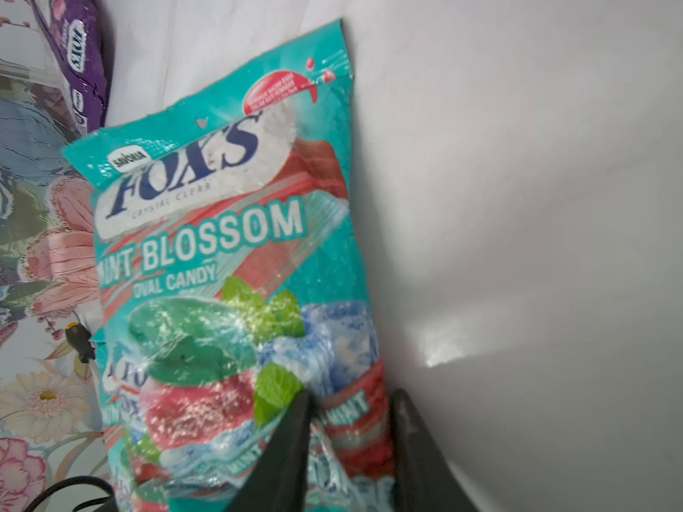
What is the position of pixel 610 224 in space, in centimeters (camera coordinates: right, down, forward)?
(5.3, -0.6, 5.5)

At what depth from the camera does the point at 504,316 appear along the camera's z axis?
7.1 centimetres

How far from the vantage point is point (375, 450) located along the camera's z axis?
0.081 metres

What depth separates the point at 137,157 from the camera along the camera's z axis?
0.131 m

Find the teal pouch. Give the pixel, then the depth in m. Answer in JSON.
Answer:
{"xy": [234, 265], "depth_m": 0.094}

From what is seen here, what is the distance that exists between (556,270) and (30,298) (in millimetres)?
454

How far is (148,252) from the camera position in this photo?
11.2cm

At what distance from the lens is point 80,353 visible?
0.490 metres

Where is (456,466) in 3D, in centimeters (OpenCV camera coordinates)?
(3.4, 5.8, 8.7)

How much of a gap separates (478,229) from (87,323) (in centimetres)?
68.3

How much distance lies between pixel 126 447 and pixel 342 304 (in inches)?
4.19

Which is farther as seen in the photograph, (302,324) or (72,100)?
(72,100)

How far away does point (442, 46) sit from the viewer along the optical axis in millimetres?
69

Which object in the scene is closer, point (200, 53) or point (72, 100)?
point (200, 53)

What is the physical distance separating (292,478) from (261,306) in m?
0.042

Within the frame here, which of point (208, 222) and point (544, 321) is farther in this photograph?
point (208, 222)

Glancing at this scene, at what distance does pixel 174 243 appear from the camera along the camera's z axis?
0.107 metres

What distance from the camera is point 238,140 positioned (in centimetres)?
9.8
